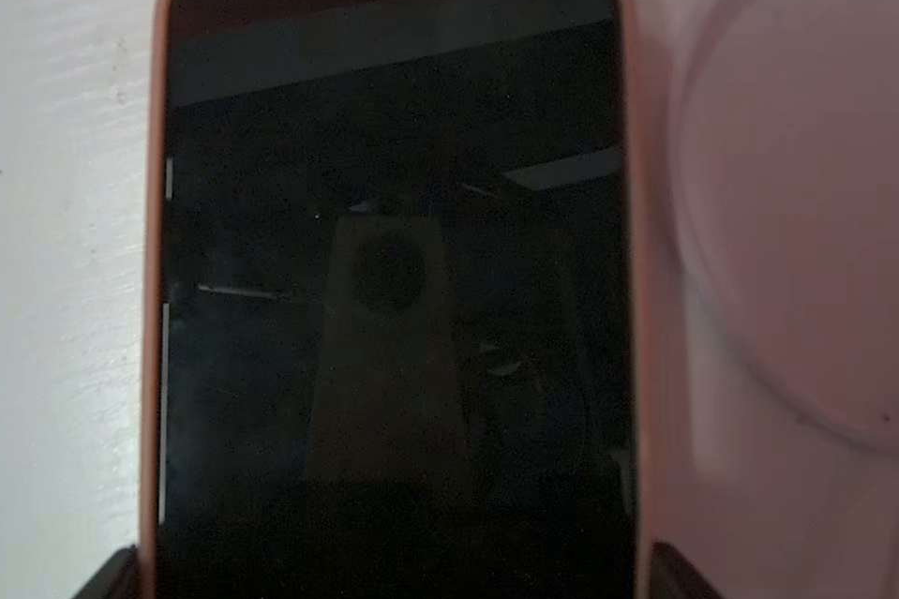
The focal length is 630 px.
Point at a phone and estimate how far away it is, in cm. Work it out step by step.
Pixel: (393, 574)
Opposite edges: (145, 361), (634, 361)
Apparent size = 634 − 145 = 489 px
Physical size ≈ 7.1 cm
Depth = focal length × physical size / apparent size = 630 × 7.1 / 489 = 9.1 cm
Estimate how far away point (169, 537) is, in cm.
8.8
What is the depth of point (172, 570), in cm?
8.7
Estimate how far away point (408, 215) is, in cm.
9.3
